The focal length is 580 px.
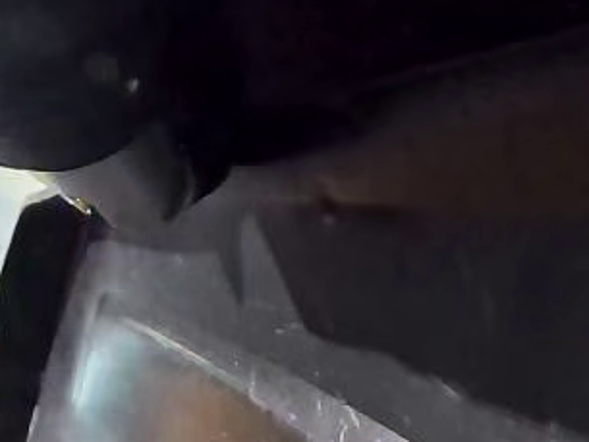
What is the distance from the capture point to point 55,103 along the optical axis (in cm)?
6.9

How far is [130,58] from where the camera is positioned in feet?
0.22

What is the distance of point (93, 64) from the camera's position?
0.07 m

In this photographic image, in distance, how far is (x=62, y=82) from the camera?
0.07 m

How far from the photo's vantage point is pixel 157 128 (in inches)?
3.19

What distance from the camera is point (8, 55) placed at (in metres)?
0.06

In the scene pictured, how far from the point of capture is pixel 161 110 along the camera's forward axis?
0.257ft
